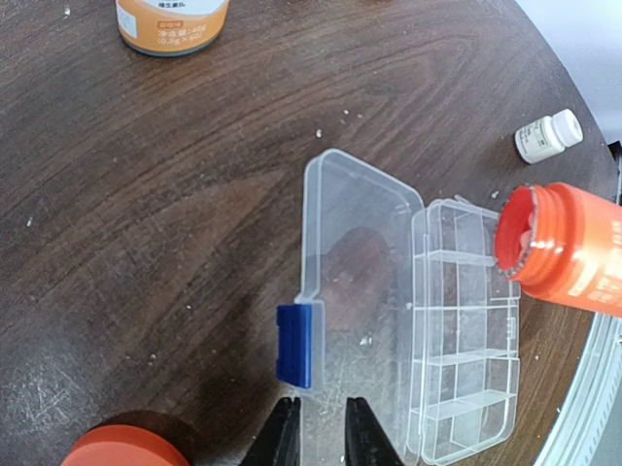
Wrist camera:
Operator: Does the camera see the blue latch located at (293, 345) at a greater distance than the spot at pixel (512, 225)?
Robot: No.
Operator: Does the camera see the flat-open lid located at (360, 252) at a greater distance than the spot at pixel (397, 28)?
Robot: No.
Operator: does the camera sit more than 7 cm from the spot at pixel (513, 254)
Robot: Yes.
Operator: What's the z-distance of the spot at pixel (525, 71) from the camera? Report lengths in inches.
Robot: About 10.3 in.
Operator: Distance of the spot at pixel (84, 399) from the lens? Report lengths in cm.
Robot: About 8.9 cm.
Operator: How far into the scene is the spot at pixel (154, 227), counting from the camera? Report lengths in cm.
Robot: About 11.1 cm.
